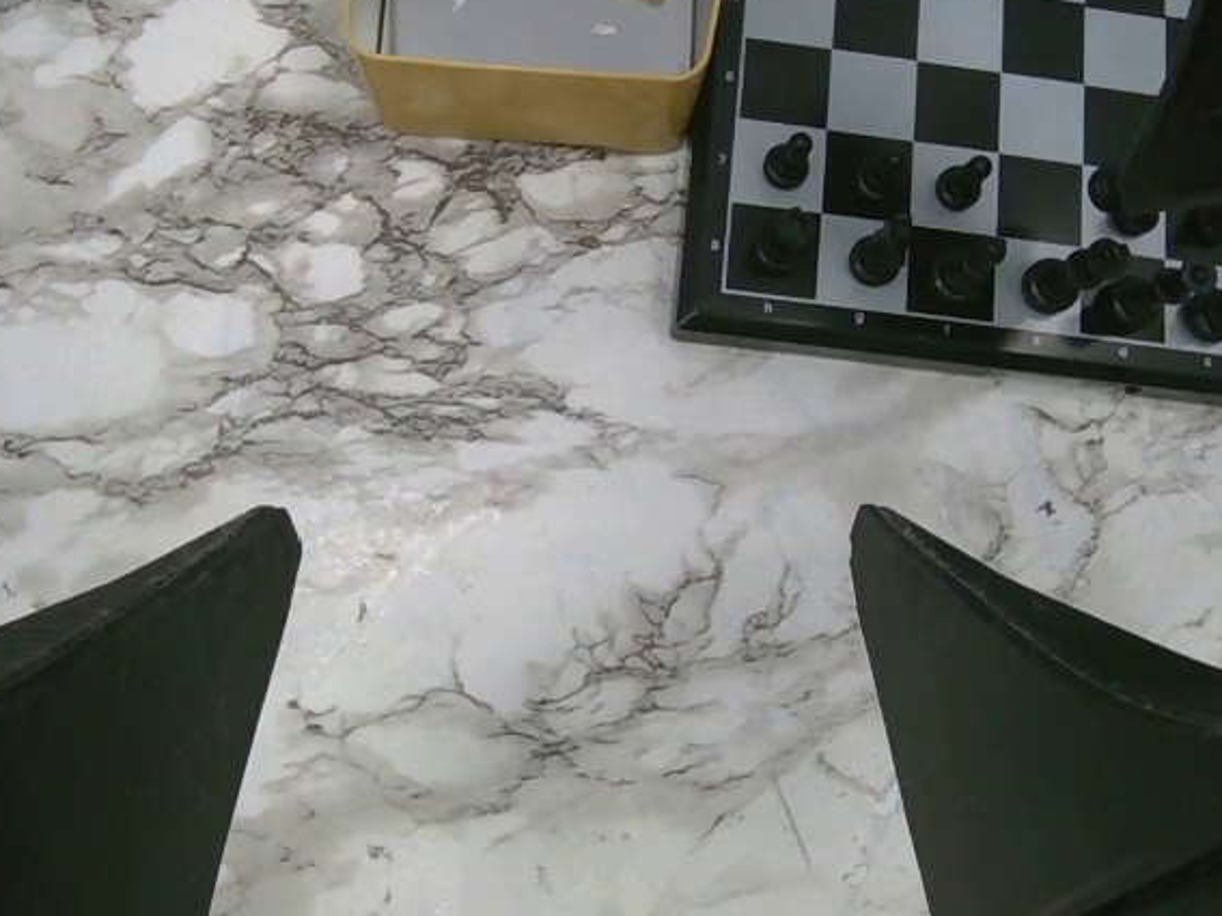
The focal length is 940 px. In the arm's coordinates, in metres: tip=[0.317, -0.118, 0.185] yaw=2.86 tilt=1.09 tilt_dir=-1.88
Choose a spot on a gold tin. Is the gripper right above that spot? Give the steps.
Gold tin: pixel (535, 98)
Going straight down, the gripper lands at: (558, 575)
Error right in the image ≈ -0.010 m
Error up in the image ≈ 0.152 m
Image right, in the arm's axes = (cos(yaw), sin(yaw)) = (cos(2.86), sin(2.86)) = (-0.961, 0.278)
Image up, in the arm's axes = (-sin(yaw), cos(yaw)) = (-0.278, -0.961)
Move = error right × image right + error up × image up = -0.010 × (-0.961, 0.278) + 0.152 × (-0.278, -0.961) = (-0.033, -0.149) m
Goal = tip + move = (0.317, -0.118) + (-0.033, -0.149) = (0.284, -0.267) m
Length of the move = √((-0.033)² + (-0.149)²) = 0.153 m
Lined up (within 0.02 m)? 0.153 ≥ 0.02, so no
